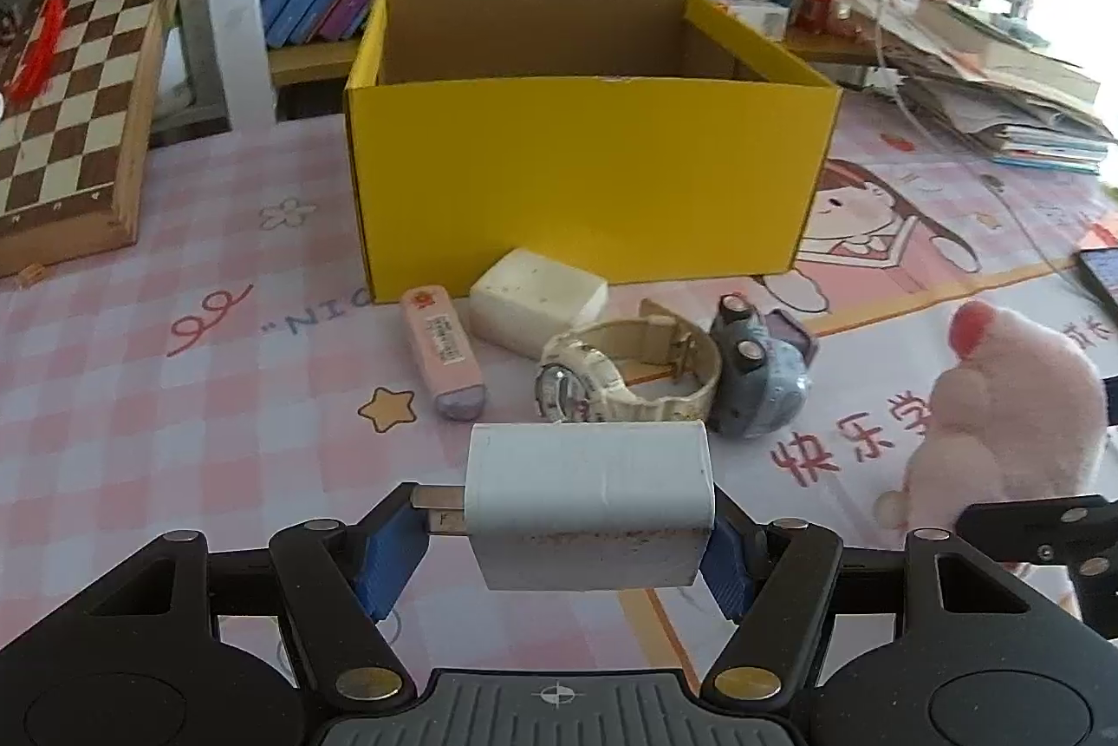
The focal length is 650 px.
If the pink eraser were nudged slightly rightward in the image, would it get farther sideways from the plush?
=> No
Nudge the pink eraser a little leftward in the picture: are the grey-blue toy car and the pink eraser then closer together or further apart?
=> Further apart
A curtain drawn across the picture starting from the left side would cover which first, the white charger plug or the plush?
=> The white charger plug
A rope from the camera is just long enough to reach the white charger plug. Would it reach the pink eraser too?
=> No
Sorting detections by x descending, would the grey-blue toy car come after or before an object sitting exactly at the image centre?
=> Before
With sorted(objs, key=lambda o: -o.x), would the folding chessboard seen at x=68, y=122 appear after or before a detection at the image's centre column?
=> After
